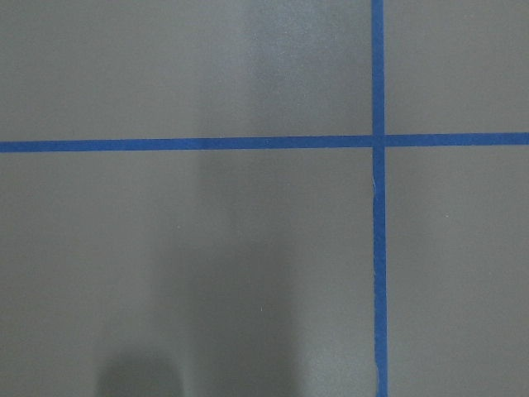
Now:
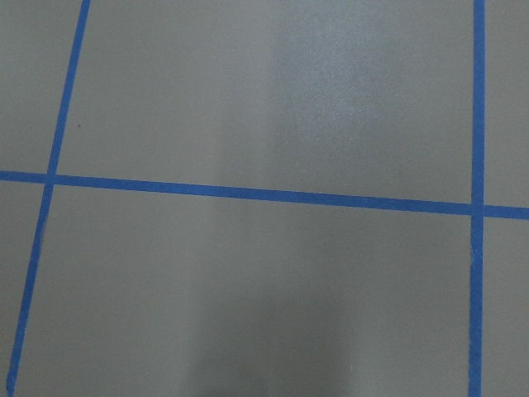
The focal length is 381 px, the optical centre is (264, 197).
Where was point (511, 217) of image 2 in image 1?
[411, 145]
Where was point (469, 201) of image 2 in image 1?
[370, 132]
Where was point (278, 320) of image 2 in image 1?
[187, 270]
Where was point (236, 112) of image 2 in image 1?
[126, 57]
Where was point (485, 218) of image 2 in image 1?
[386, 148]
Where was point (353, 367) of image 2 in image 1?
[263, 308]
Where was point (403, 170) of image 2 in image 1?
[303, 106]
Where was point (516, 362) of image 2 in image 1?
[419, 288]
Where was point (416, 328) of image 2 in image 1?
[322, 265]
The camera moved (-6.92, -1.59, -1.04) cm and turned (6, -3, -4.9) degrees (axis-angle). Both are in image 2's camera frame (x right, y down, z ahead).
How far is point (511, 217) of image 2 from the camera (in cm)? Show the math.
In image 1: (411, 145)
Lens distortion: small
With the camera's turn undone = (411, 145) rotated by (-6, 3, 4.9) degrees = (436, 198)
Parallax in x = 436 − 511 = -75 px
Pixels from centre = 436 − 264 = 172 px
Depth = (focal length × move right − pixels from centre × move ahead) / parallax = (381 × (-6.92) − 172 × (-1.04)) / (-75) = (-2636.52 − (-178.88)) / (-75) = -2457.64 / (-75) = 32.8 cm
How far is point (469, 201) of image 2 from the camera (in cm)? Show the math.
In image 1: (370, 132)
Lens distortion: small
With the camera's turn undone = (370, 132) rotated by (-6, 3, 4.9) degrees = (394, 182)
Parallax in x = 394 − 469 = -75 px
Pixels from centre = 394 − 264 = 130 px
Depth = (focal length × move right − pixels from centre × move ahead) / parallax = (381 × (-6.92) − 130 × (-1.04)) / (-75) = (-2636.52 − (-135.2)) / (-75) = -2501.32 / (-75) = 33.4 cm
